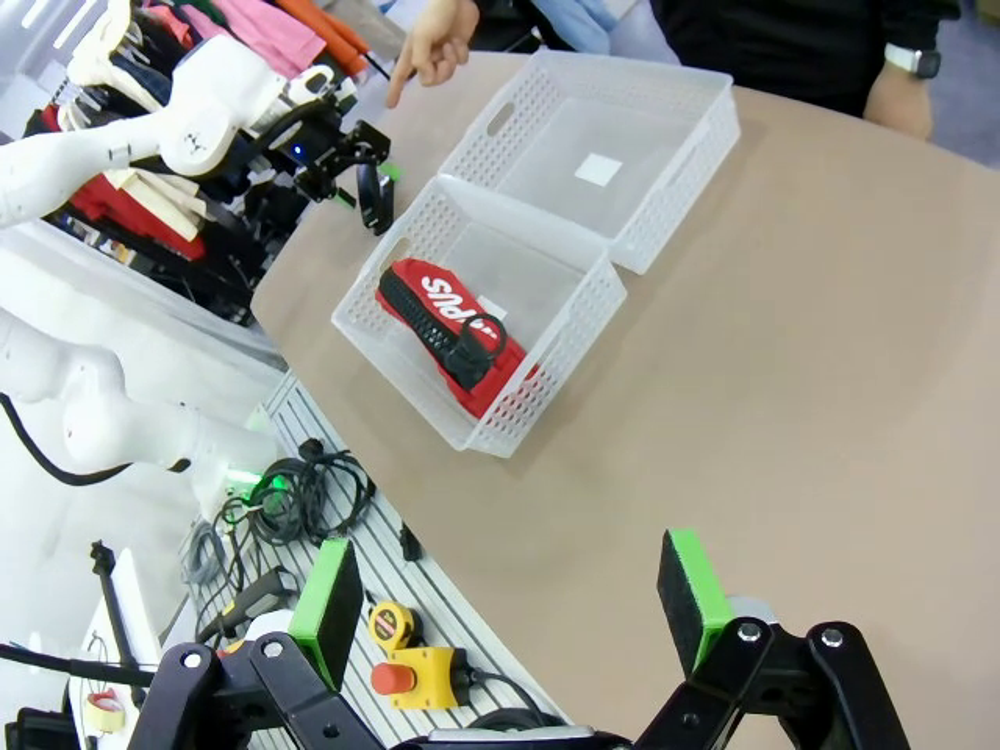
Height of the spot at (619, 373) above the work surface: 0.0 cm.
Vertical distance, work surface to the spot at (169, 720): 38.6 cm.
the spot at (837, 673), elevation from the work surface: 32.3 cm.
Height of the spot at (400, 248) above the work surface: 5.4 cm.
